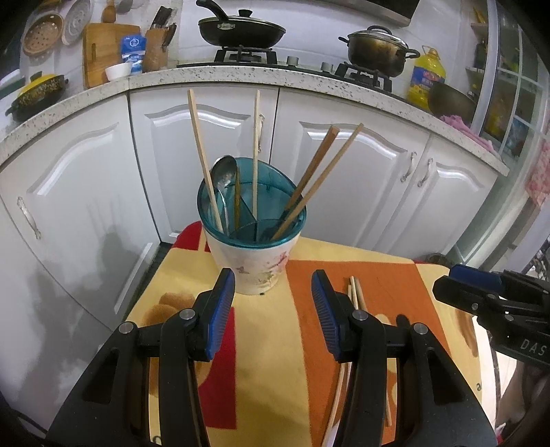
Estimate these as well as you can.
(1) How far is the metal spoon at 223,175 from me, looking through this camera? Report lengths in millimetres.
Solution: 240mm or so.
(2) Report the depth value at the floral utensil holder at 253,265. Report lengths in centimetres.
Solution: Looks like 21.6cm.
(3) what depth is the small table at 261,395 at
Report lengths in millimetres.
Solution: The camera is 179mm from the small table at 261,395.
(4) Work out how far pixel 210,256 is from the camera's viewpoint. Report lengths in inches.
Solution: The camera is 12.6in from pixel 210,256.
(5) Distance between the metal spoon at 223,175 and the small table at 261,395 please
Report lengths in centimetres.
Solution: The distance is about 25.9cm.
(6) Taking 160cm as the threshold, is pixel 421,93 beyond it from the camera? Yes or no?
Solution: No.
